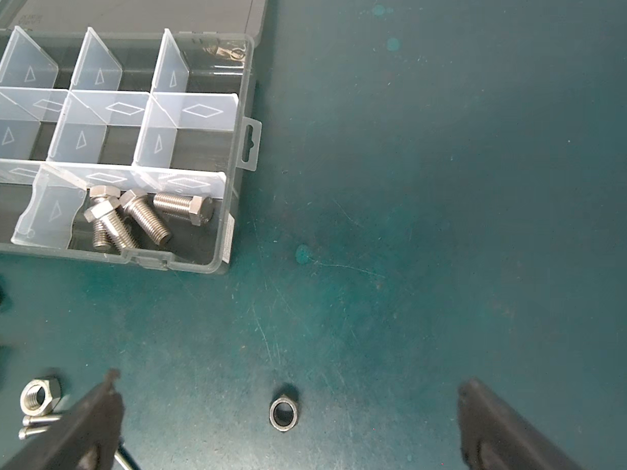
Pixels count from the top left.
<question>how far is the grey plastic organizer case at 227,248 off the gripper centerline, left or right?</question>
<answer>left: 1.8 in</answer>
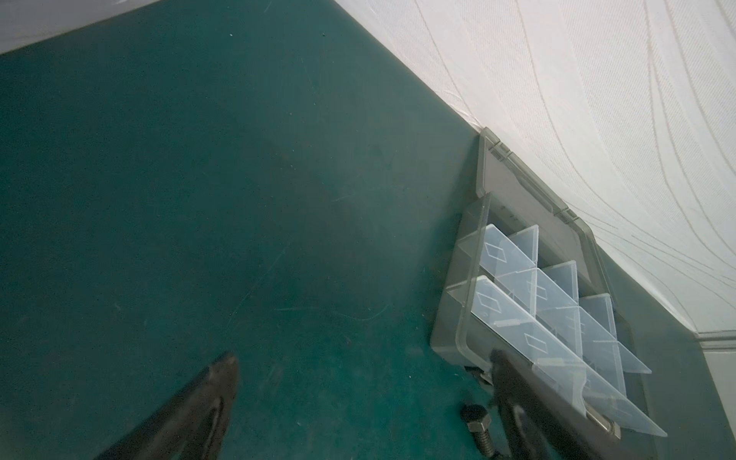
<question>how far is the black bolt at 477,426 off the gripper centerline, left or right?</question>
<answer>right: 4.0 in</answer>
